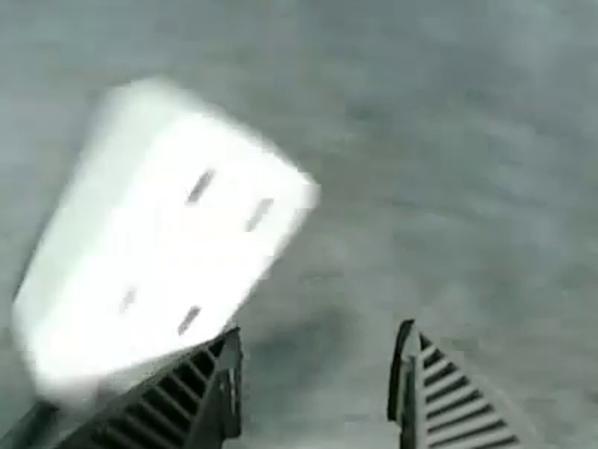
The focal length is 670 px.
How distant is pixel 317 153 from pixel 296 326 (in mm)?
38

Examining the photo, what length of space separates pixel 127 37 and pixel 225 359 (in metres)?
0.06

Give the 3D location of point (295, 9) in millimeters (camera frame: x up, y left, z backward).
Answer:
(34, 1, -108)

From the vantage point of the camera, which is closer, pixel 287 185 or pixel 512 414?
pixel 512 414

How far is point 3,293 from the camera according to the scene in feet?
0.41

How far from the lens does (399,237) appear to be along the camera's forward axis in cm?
12.9

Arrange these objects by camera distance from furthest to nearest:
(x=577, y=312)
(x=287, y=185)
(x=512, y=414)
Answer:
(x=577, y=312), (x=287, y=185), (x=512, y=414)

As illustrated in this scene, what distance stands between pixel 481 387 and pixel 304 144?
50 millimetres

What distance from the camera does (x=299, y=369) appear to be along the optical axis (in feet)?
0.47

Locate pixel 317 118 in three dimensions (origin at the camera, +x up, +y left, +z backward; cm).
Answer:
(1.8, -0.3, -11.7)

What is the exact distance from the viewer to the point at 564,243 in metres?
0.13

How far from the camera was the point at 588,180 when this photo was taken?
0.416 ft

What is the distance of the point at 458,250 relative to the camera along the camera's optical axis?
131 millimetres

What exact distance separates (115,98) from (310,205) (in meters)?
0.04

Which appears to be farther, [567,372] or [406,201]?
[567,372]

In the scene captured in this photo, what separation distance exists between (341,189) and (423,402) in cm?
4.1

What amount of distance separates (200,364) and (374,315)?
0.04 metres

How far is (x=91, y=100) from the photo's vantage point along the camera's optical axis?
11.1 centimetres

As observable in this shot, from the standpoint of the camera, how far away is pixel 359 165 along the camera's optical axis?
12.2 centimetres

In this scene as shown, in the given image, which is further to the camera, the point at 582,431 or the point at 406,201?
the point at 582,431

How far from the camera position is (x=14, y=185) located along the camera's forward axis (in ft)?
0.38

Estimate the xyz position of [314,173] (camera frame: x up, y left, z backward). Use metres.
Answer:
(0.009, -0.003, -0.121)

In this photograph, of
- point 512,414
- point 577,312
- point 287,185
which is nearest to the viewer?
point 512,414
